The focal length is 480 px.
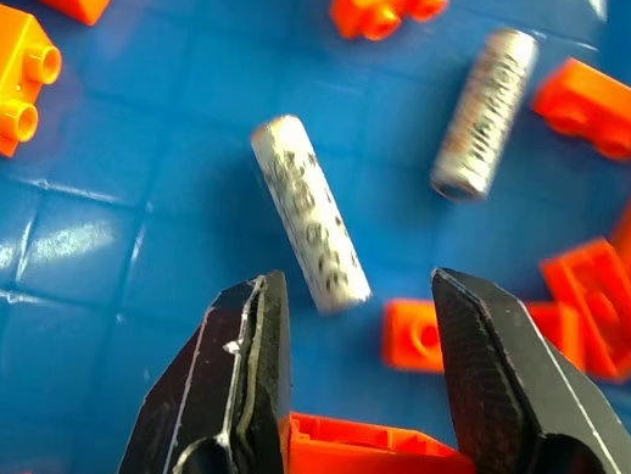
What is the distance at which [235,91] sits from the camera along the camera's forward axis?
13.0 cm

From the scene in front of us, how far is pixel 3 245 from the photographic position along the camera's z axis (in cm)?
11.3

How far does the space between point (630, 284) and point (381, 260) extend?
0.210ft

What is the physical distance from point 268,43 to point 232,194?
0.045 meters

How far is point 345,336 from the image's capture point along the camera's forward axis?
122 millimetres

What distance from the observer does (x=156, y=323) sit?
0.378 ft

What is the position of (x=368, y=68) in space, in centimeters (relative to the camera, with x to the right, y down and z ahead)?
(1.5, -4.8, 13.7)

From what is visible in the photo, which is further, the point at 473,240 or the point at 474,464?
the point at 473,240

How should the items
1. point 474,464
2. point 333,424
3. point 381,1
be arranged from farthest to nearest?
point 381,1 → point 333,424 → point 474,464

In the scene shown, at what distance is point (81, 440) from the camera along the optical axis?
0.351 ft

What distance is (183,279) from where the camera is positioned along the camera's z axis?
0.118 m

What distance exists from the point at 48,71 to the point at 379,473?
4.53 inches

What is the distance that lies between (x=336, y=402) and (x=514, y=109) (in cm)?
9.2

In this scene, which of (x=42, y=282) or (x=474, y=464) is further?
(x=42, y=282)

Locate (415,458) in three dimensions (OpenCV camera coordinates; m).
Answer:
(0.016, 0.034, 0.074)

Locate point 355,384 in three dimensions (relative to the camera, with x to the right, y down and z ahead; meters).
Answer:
(0.010, 0.037, 0.119)

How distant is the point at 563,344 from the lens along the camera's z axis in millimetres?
114

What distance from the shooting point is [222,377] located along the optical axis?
6.3 centimetres

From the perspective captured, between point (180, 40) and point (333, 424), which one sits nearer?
point (333, 424)

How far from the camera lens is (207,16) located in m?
0.132

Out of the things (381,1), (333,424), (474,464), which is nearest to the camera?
(474,464)

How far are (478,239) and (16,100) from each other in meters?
0.120

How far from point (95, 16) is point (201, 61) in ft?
0.095
